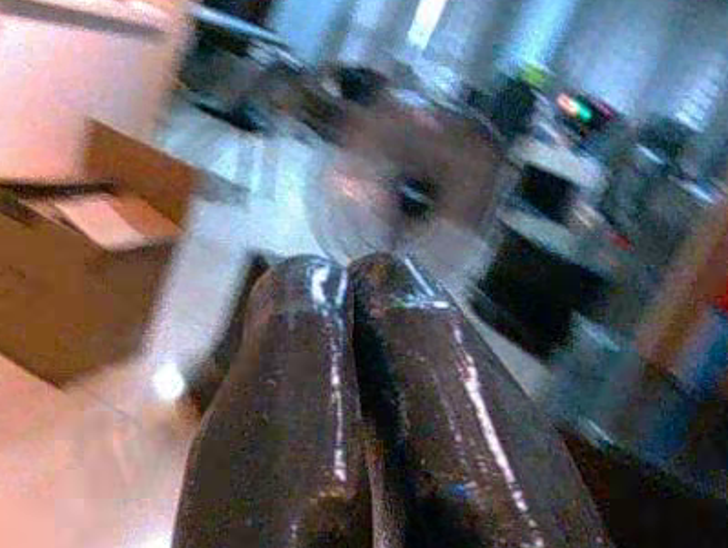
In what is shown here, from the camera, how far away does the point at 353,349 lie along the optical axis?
0.255 feet

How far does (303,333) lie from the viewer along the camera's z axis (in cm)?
7.3

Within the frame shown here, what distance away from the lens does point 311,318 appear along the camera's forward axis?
7.6 centimetres

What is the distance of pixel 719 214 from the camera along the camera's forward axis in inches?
40.99

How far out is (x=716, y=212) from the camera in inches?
41.16

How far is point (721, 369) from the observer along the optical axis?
40.23 inches
